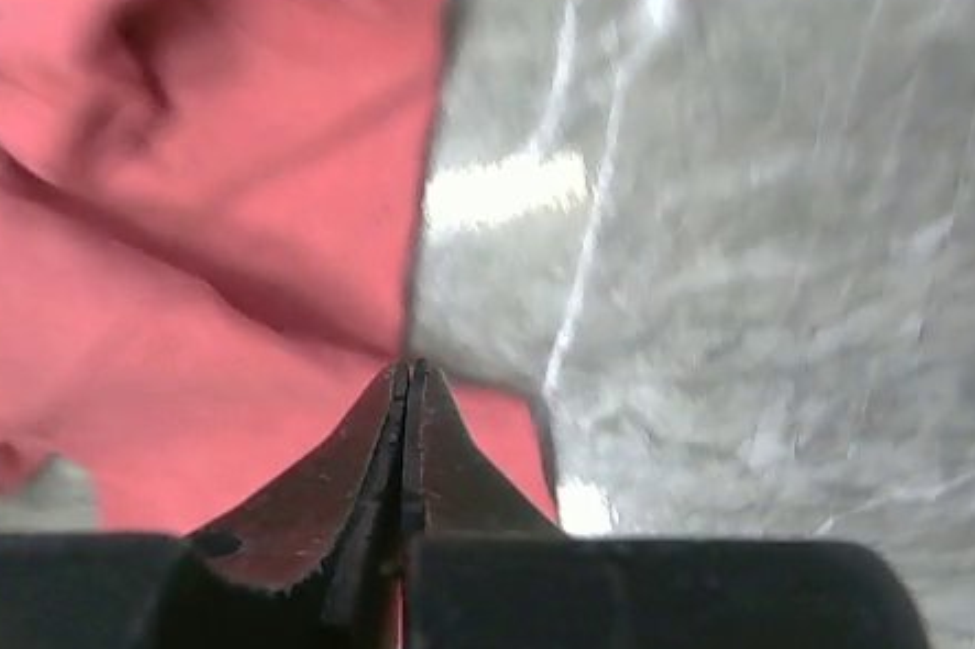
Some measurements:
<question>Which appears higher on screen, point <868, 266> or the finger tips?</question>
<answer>point <868, 266></answer>
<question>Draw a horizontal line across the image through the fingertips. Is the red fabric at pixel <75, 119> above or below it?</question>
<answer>above</answer>
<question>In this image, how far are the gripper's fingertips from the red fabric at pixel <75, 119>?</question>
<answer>24.1 cm</answer>
